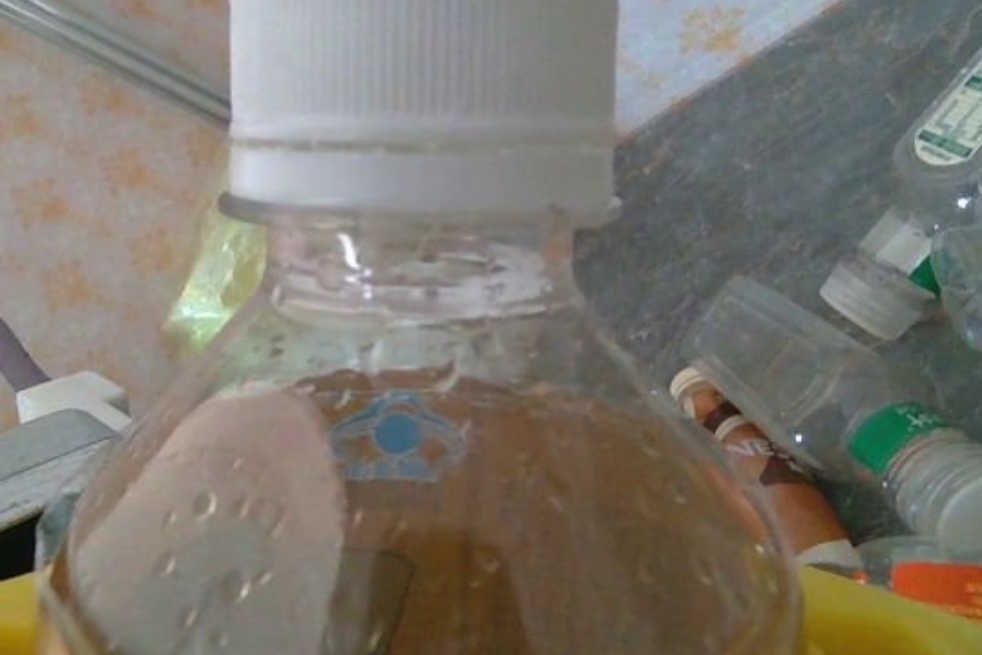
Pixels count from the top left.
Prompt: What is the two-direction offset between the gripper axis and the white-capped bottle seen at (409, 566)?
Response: 0.1 centimeters left; 2.8 centimeters up.

